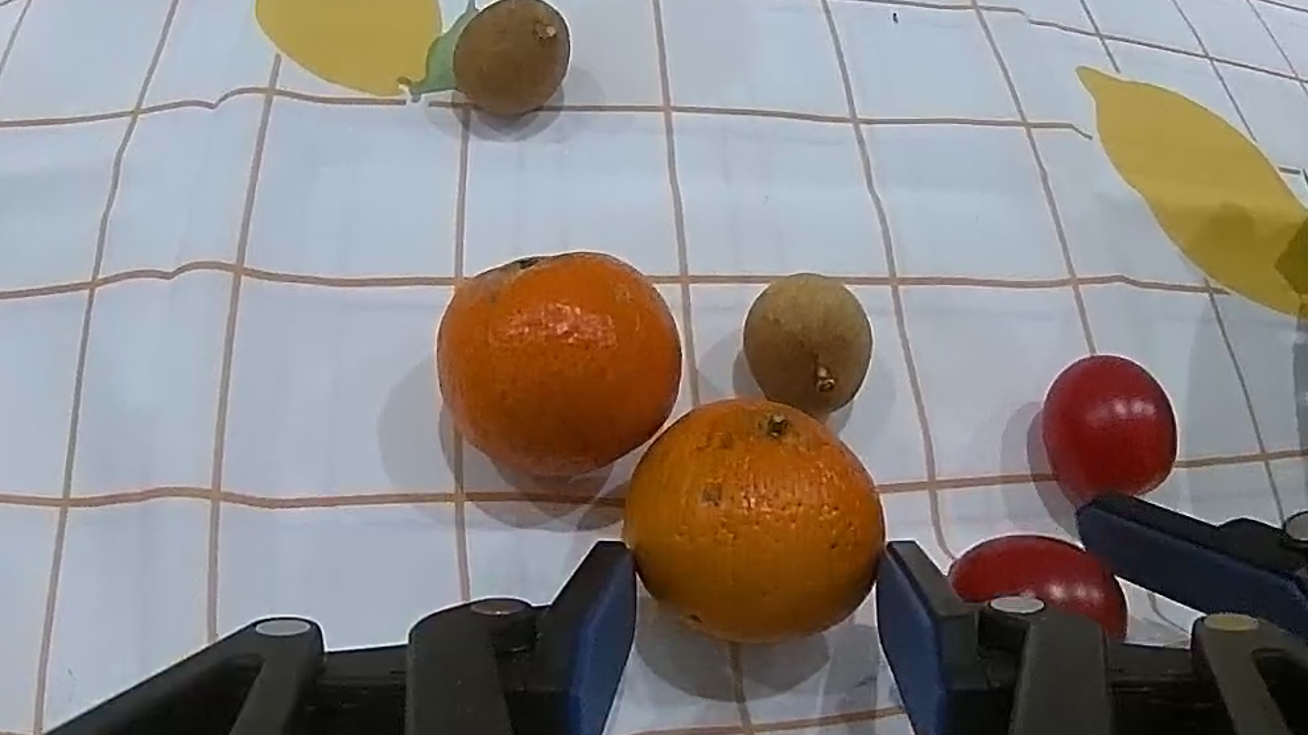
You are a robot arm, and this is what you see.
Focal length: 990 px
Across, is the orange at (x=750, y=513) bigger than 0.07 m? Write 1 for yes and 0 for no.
0
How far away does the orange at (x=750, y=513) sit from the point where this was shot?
roughly 0.143 m
